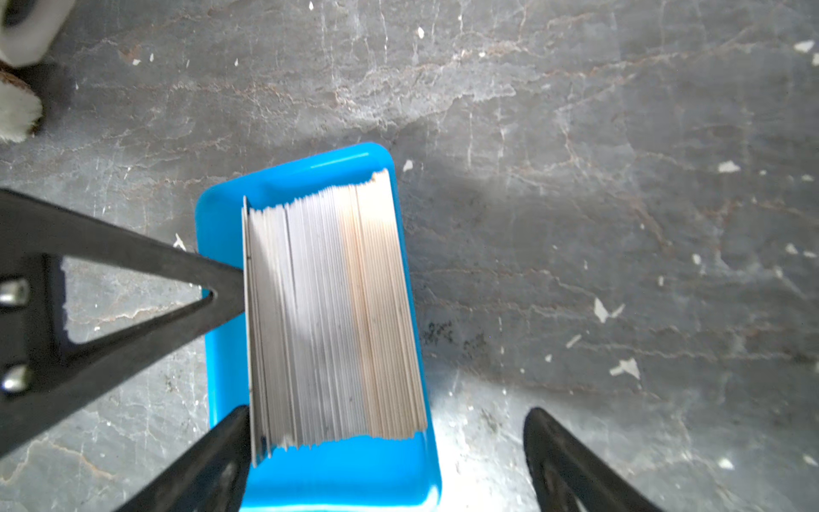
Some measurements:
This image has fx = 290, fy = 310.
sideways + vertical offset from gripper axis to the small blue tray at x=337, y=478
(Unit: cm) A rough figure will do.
2 centimetres left and 4 centimetres down
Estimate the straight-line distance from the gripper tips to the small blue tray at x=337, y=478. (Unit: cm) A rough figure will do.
about 5 centimetres
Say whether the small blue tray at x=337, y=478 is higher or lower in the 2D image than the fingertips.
lower
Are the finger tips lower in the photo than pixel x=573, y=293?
yes
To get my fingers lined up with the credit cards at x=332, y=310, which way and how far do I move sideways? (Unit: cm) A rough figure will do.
2 centimetres left
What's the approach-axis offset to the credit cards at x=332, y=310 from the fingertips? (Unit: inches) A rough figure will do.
about 1 inch
